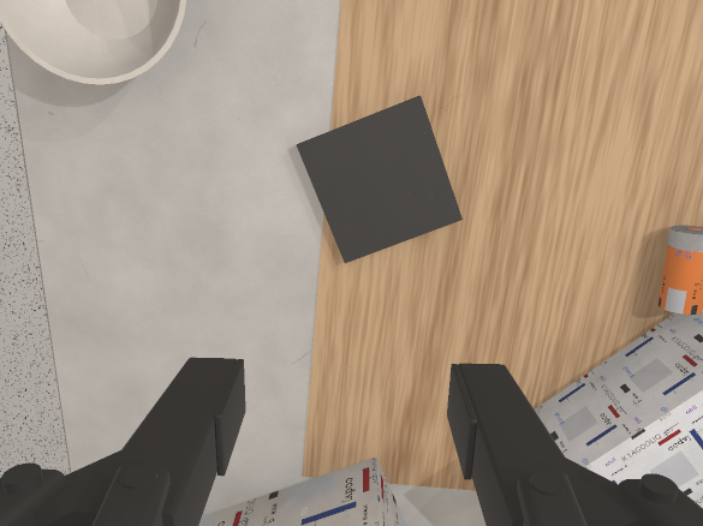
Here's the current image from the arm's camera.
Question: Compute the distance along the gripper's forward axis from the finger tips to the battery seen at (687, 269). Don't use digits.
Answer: twenty-three centimetres

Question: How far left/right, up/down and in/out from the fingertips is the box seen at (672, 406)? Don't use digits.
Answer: right: seventeen centimetres, down: eleven centimetres and forward: eighteen centimetres

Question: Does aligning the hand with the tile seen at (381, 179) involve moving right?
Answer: yep

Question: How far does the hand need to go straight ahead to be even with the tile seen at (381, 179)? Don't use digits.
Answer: twenty-five centimetres

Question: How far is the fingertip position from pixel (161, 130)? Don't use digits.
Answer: twenty-eight centimetres

